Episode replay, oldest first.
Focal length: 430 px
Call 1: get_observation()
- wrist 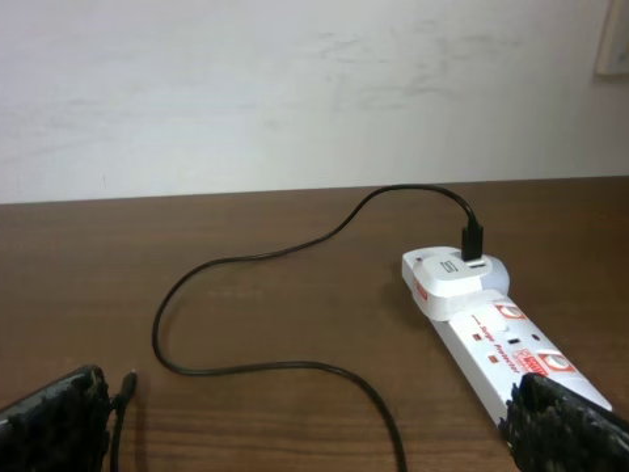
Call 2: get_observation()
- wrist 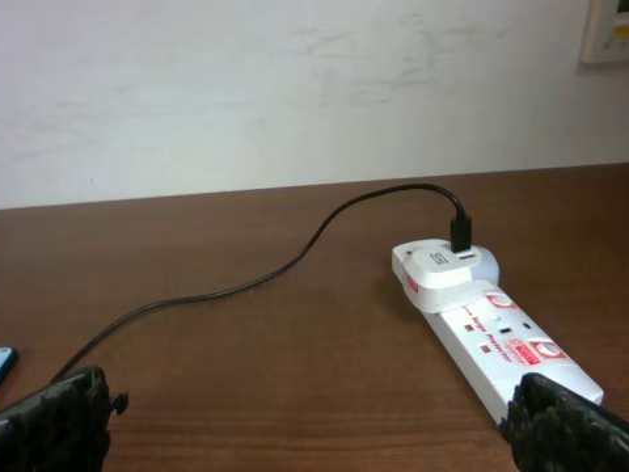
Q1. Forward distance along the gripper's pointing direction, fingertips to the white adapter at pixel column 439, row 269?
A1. 21 cm.

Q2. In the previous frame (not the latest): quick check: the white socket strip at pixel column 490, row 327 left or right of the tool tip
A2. Right.

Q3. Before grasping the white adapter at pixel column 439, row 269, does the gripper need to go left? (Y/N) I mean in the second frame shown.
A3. N.

